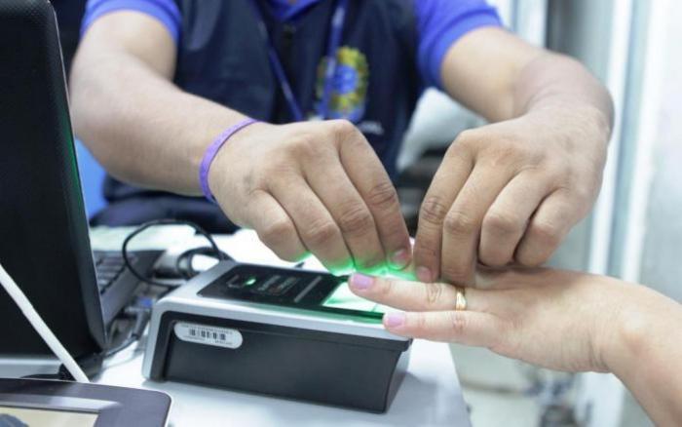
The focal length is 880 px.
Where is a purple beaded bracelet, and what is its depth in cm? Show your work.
Pixel: (214, 152)
Edges: (202, 191), (246, 119)
Apparent size = √((246 − 202)² + (191 − 119)²) = 84 px
True size ≈ 6.2 cm
Distance = focal length × true size / apparent size = 880 × 6.2 / 84 = 65.0 cm
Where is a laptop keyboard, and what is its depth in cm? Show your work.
Pixel: (120, 278)
Edges: (104, 322), (137, 251)
Apparent size = √((137 − 104)² + (322 − 251)²) = 78 px
True size ≈ 6.1 cm
Distance = focal length × true size / apparent size = 880 × 6.1 / 78 = 68.8 cm
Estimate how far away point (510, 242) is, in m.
0.599
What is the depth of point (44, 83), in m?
0.511
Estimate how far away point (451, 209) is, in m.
0.600
